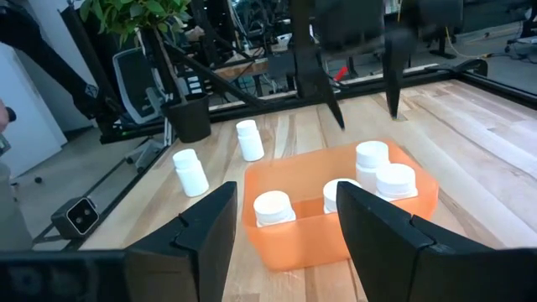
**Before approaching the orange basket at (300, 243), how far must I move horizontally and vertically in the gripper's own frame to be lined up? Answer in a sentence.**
It's 2.0 centimeters to the right and 11.5 centimeters down.

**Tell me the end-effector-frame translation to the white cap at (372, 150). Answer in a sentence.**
In the end effector's own frame, reaching the white cap at (372, 150) takes a move of 9.5 centimeters to the right, 4.1 centimeters down and 16.2 centimeters forward.

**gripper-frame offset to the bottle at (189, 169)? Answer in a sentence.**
Using the gripper's own axes, the move from the fingertips to the bottle at (189, 169) is 13.4 centimeters to the left, 12.2 centimeters down and 29.4 centimeters forward.

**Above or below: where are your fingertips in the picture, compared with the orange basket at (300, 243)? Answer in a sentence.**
The fingertips appear above the orange basket at (300, 243) in the picture.

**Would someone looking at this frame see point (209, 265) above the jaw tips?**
No.

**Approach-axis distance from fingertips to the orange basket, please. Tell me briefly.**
Approx. 11.2 centimeters.

